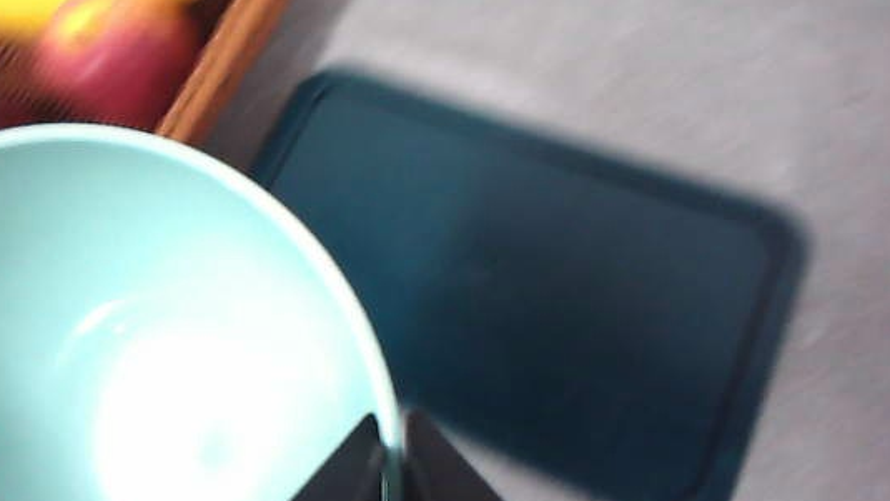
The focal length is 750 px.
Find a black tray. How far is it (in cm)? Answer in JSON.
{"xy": [579, 305], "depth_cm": 35.5}
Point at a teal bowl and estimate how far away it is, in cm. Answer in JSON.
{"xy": [113, 355], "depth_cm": 17.1}
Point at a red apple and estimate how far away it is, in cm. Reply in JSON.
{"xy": [117, 50], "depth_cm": 35.4}
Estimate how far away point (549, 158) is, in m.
0.383
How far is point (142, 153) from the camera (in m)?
0.127
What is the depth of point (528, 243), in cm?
36.9
